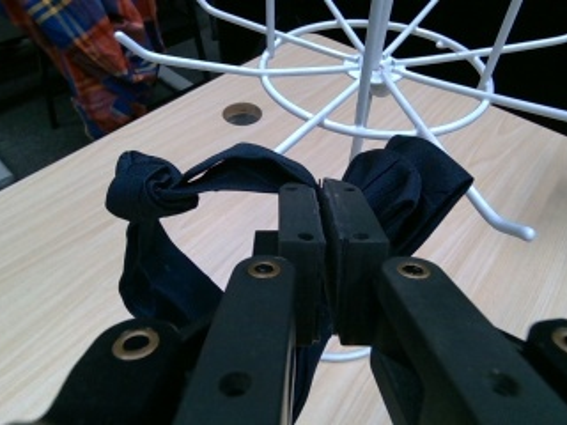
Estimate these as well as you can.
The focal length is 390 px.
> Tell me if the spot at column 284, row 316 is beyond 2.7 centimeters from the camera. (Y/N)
Y
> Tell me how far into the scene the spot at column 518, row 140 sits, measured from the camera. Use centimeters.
about 47.8 centimeters
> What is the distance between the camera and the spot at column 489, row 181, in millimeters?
about 427 millimeters
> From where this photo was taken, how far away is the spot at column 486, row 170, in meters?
about 0.438 meters
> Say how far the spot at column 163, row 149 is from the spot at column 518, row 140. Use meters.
about 0.435 meters
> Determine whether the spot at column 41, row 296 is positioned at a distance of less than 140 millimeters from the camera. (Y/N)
N
